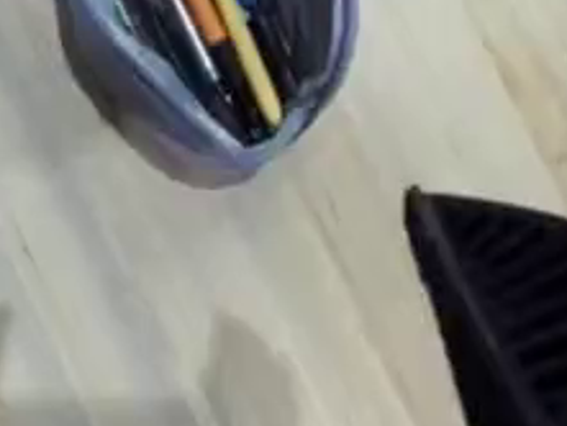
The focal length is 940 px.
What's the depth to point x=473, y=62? 53.1 centimetres
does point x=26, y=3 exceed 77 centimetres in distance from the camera nope
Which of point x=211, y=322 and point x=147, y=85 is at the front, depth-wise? point x=147, y=85
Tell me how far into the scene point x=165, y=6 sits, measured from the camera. 44.7 centimetres
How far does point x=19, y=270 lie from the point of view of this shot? 44.6 centimetres
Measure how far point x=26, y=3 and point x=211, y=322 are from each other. 18.5 centimetres
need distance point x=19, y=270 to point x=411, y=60 23.8 centimetres
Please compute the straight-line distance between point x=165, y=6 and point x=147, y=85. 7.2 centimetres
